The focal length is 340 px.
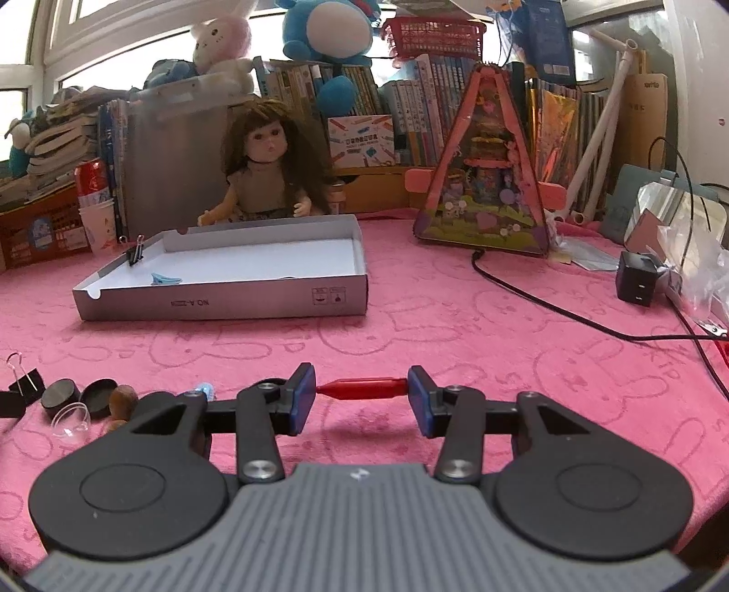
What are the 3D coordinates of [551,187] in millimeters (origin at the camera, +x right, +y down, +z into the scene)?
(252, -135, 383)

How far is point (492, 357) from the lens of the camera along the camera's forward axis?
21.9 cm

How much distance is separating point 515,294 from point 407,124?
16.24 inches

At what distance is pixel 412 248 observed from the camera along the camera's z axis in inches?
17.07

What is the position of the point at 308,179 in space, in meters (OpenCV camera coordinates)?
(-0.081, -0.174, 0.511)

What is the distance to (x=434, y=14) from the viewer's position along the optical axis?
1.585 ft

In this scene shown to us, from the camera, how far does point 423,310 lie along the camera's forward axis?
283mm

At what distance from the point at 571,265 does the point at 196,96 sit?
26.90 inches

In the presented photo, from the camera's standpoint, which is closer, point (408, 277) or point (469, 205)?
point (408, 277)

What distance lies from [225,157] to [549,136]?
59.4 cm

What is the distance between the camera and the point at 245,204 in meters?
0.521

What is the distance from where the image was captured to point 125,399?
0.519 ft

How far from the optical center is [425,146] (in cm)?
59.1

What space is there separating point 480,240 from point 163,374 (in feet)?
1.269

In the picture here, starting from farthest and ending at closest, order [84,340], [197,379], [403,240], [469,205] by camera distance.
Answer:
1. [403,240]
2. [469,205]
3. [84,340]
4. [197,379]

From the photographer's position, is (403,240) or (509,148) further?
(403,240)

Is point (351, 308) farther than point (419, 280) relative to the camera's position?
No

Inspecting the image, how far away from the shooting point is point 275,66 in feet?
1.797

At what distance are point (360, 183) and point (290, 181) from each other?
140 millimetres

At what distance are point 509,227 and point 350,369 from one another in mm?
305

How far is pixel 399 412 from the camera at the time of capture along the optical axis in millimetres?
178

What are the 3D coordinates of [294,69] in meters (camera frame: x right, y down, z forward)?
(-0.130, -0.432, 0.556)

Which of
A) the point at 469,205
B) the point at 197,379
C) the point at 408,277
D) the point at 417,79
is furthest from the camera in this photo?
the point at 417,79
